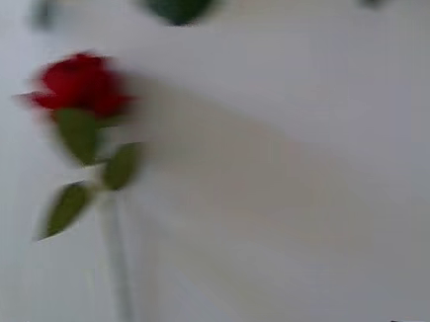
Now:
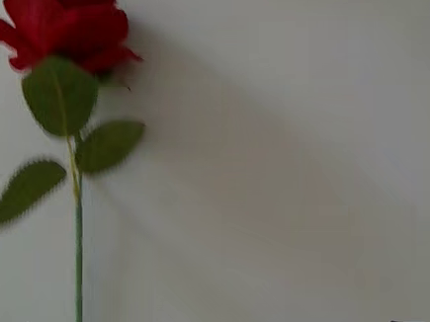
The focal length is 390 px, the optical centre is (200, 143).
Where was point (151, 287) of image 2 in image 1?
[175, 273]
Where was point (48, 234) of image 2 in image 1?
[98, 245]
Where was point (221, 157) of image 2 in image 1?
[209, 158]
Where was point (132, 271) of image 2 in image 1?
[159, 262]
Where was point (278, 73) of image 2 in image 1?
[238, 84]
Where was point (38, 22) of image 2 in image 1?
[59, 88]
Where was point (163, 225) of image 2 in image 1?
[176, 221]
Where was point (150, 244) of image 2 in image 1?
[169, 238]
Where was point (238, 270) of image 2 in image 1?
[237, 246]
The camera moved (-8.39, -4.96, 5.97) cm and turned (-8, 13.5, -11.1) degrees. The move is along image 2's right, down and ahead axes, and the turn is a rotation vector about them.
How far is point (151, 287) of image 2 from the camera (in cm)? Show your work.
Same point in image 1: (175, 273)
Lens distortion: small
Corrected for the turn = (175, 273) rotated by (8, -13.5, 11.1) degrees = (62, 204)
Parallax in x = 62 − 151 = -89 px
Pixels from centre = 62 − 200 = -138 px
Depth = (focal length × move right − pixels from centre × move ahead) / parallax = (390 × (-8.39) − (-138) × 5.97) / (-89) = (-3272.1 − (-823.86)) / (-89) = -2448.24 / (-89) = 27.5 cm
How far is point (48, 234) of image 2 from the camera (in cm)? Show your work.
Same point in image 1: (98, 245)
Lens distortion: small
Corrected for the turn = (98, 245) rotated by (8, -13.5, 11.1) degrees = (-19, 164)
Parallax in y = 164 − 234 = -70 px
Pixels from centre = 164 − 143 = 21 px
Depth = (focal length × move down − pixels from centre × move ahead) / parallax = (390 × (-4.96) − 21 × 5.97) / (-70) = (-1934.4 − 125.37) / (-70) = -2059.77 / (-70) = 29.4 cm
